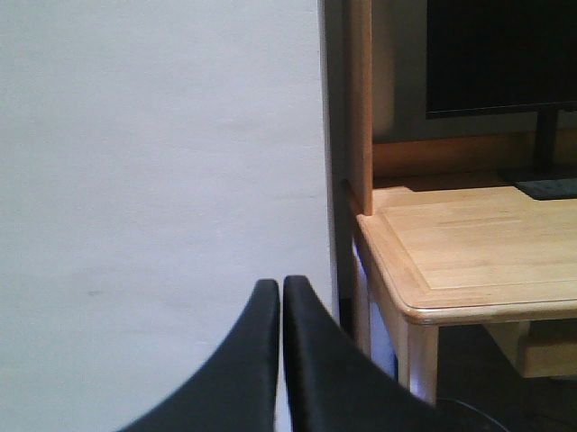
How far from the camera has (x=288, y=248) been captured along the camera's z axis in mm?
829

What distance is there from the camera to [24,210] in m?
0.80

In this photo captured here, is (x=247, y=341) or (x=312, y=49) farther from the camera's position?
(x=312, y=49)

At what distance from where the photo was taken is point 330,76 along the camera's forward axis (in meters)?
0.94

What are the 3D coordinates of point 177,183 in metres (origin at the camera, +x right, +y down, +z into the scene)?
(-0.181, -0.024, 0.786)

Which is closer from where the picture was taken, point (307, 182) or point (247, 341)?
point (247, 341)

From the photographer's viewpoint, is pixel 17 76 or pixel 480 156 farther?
pixel 480 156

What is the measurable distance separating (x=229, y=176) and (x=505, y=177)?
0.57m

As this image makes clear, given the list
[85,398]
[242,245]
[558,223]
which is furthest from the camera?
[85,398]

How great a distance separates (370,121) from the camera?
75.1 cm

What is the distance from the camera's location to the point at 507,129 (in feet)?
3.29

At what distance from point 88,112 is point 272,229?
0.37 m

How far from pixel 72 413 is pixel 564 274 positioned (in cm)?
96.7

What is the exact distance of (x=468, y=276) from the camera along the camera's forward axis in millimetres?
576

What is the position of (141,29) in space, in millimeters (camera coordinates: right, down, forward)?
(-216, -263, 704)

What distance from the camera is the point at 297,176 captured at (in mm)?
780

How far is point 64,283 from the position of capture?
85.4cm

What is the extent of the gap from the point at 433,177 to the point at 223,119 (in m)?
0.49

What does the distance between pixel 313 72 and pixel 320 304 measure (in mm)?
662

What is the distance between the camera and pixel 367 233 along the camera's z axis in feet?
2.42

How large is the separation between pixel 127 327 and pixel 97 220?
0.23m

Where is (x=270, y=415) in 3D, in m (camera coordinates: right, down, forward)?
(-0.001, 0.031, 0.064)

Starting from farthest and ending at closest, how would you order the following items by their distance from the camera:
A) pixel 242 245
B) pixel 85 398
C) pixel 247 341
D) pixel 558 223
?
pixel 85 398 → pixel 242 245 → pixel 558 223 → pixel 247 341
